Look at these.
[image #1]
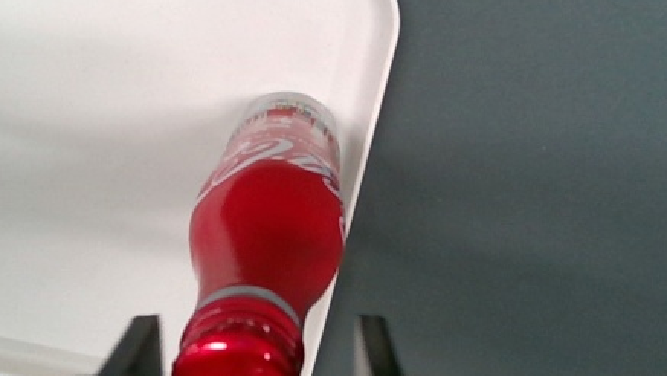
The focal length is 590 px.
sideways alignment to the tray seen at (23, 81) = 12 centimetres left.
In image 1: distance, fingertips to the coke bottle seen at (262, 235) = 3 centimetres.
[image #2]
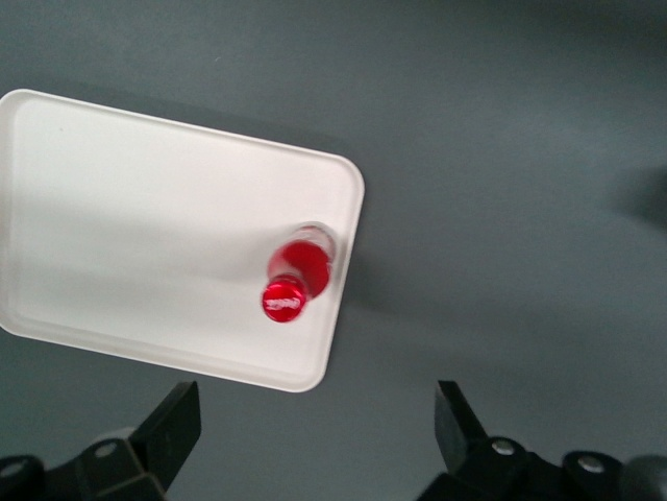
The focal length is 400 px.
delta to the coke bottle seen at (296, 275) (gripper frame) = 2 centimetres left, 2 centimetres up and 12 centimetres forward.
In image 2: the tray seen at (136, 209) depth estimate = 43 centimetres.
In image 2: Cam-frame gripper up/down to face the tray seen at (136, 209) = Up.
